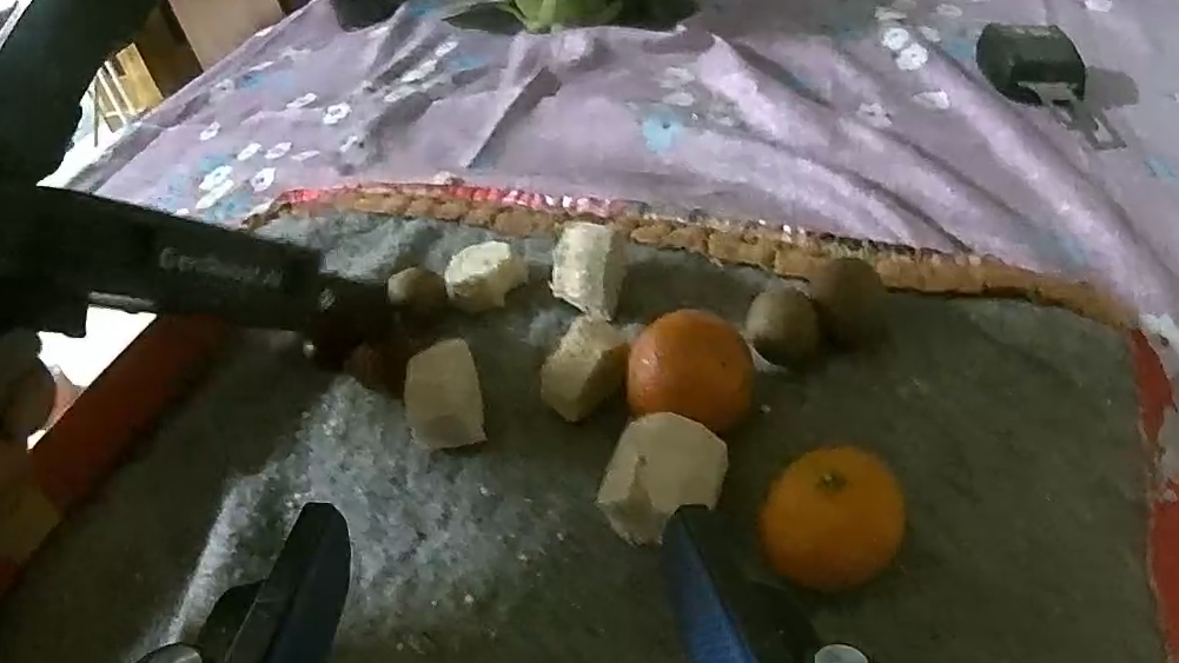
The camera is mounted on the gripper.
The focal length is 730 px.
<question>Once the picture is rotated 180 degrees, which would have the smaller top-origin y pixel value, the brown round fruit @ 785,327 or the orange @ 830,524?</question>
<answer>The orange</answer>
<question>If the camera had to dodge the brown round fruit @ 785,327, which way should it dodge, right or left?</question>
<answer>Left</answer>
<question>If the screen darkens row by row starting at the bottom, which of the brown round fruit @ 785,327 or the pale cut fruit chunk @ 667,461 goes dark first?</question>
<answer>The pale cut fruit chunk</answer>
